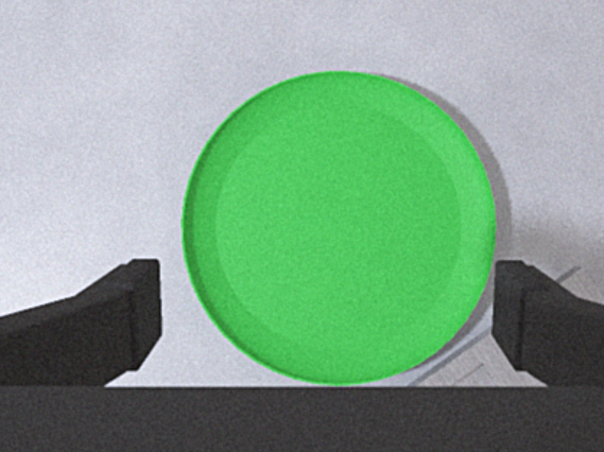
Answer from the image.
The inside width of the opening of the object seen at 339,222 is 15.5 cm.
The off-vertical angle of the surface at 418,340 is 64°.
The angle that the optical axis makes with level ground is 85°.
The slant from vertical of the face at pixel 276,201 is 90°.
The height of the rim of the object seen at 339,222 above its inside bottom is 1.0 cm.
